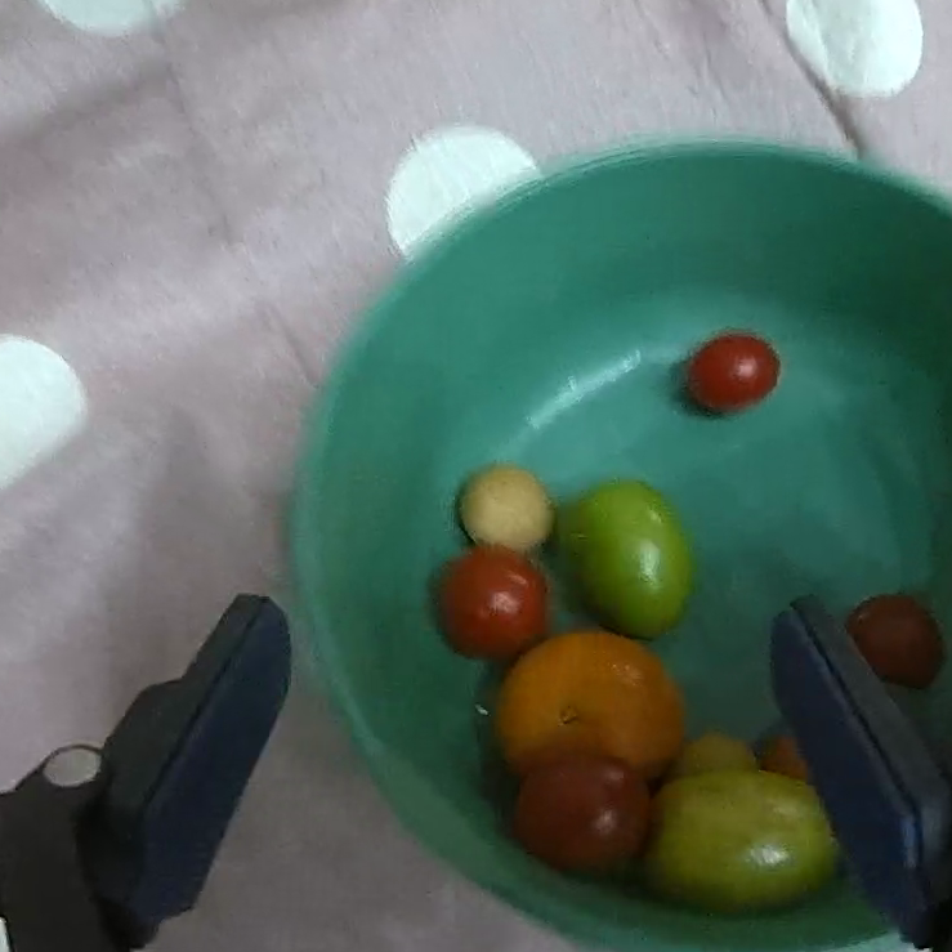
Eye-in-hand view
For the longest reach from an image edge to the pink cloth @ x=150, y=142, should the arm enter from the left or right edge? right
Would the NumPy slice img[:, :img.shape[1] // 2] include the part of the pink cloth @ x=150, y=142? yes
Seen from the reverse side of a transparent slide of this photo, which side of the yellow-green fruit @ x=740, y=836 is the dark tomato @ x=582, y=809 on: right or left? right
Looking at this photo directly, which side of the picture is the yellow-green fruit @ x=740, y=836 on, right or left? right
